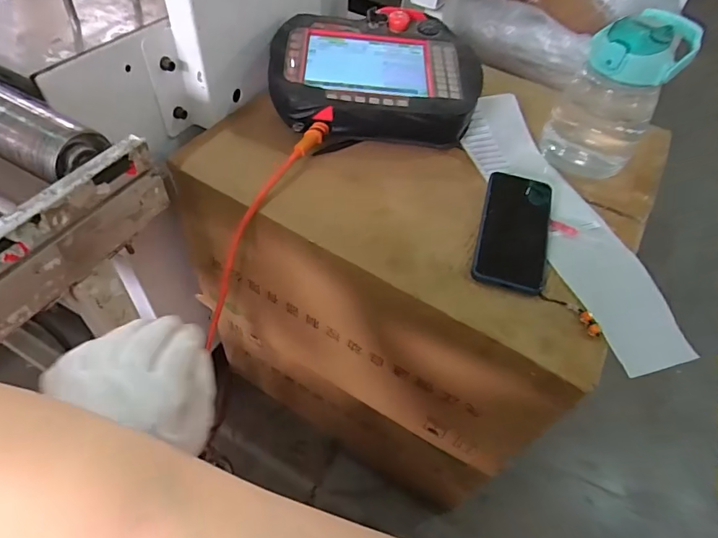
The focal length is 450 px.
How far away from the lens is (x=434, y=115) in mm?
582

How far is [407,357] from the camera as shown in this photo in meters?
0.536

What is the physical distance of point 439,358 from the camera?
1.659ft

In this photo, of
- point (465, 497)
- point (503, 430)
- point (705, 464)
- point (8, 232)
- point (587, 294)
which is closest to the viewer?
point (8, 232)

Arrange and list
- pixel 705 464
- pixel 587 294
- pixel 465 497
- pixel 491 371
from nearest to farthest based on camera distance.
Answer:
pixel 491 371, pixel 587 294, pixel 465 497, pixel 705 464

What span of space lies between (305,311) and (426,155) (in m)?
0.264

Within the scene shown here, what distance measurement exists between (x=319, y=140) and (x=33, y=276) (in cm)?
35.2

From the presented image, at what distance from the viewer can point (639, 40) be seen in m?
0.501

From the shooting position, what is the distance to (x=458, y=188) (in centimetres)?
56.4

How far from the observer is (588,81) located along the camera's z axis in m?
0.592

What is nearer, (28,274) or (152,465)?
(152,465)

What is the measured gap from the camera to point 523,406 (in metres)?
0.496

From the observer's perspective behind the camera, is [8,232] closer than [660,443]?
Yes

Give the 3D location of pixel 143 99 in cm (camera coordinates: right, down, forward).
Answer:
(-25.8, -20.3, 54.4)

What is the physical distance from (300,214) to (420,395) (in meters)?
0.283

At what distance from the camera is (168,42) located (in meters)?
0.543

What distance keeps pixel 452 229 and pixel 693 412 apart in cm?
73.2

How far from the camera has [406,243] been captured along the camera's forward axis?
50.8cm

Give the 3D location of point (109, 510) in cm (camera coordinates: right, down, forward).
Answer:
(-10.4, 10.1, 18.8)

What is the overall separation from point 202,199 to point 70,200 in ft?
0.769

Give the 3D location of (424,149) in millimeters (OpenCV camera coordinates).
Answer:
(88, -161, 610)

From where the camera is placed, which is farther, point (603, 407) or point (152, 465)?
point (603, 407)

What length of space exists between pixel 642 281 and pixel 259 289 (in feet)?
1.585
